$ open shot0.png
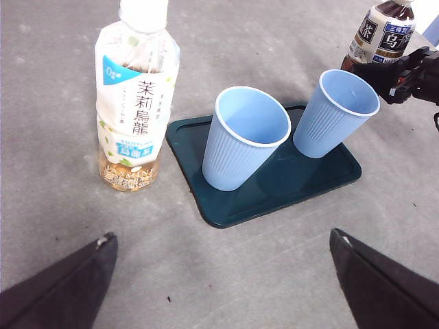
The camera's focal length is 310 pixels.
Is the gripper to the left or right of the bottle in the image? right
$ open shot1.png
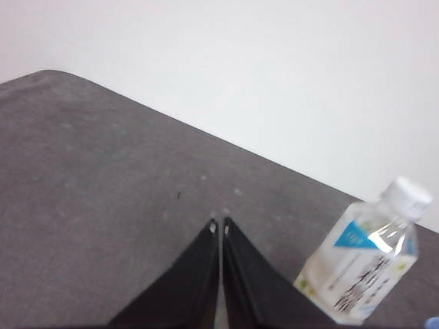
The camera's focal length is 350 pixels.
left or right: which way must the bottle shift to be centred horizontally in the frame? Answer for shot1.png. left
